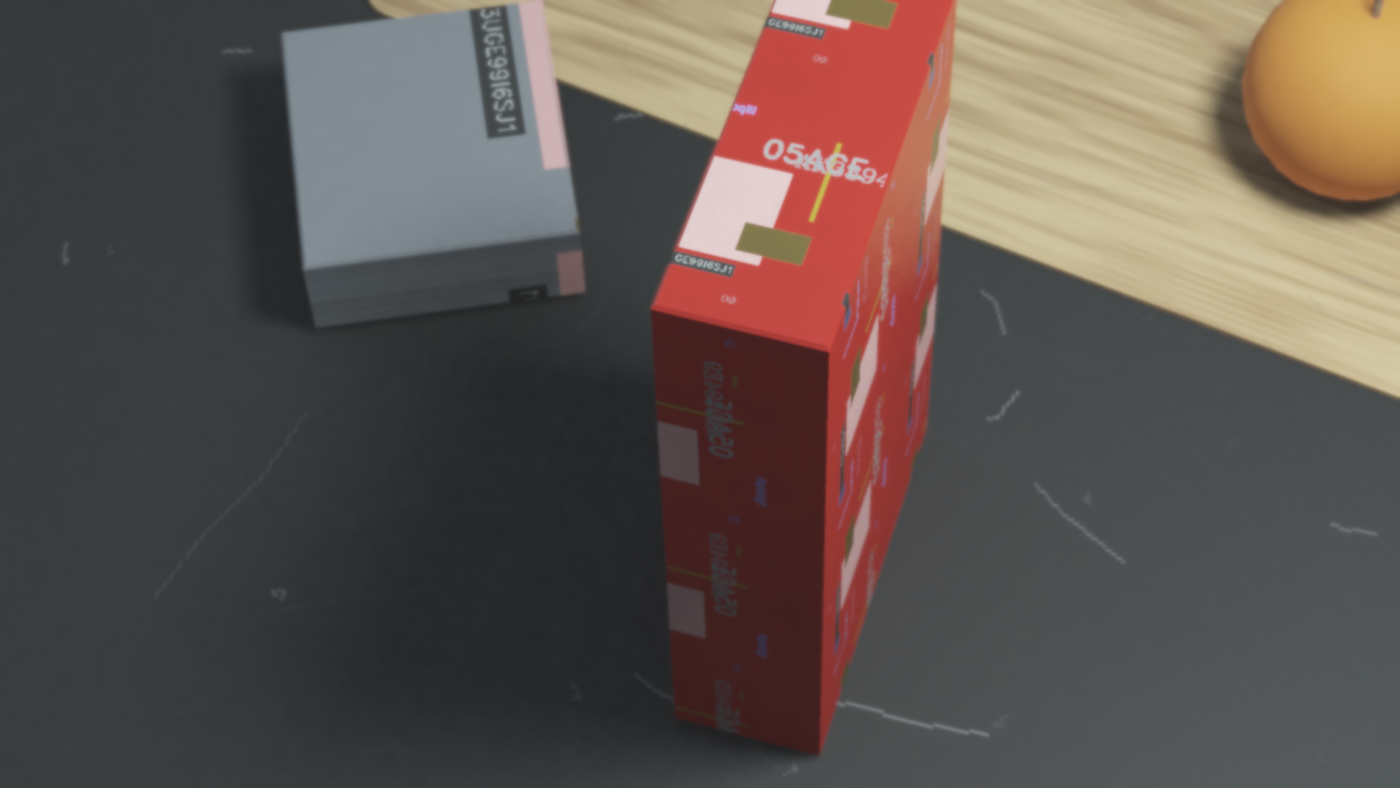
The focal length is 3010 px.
From where the picture was taken, the box at [800, 358] is about 58.4 cm away.
From where the picture was taken, the spot at [328, 365] is about 78.5 cm away.
From where the picture was taken, the spot at [180, 414] is about 77.7 cm away.
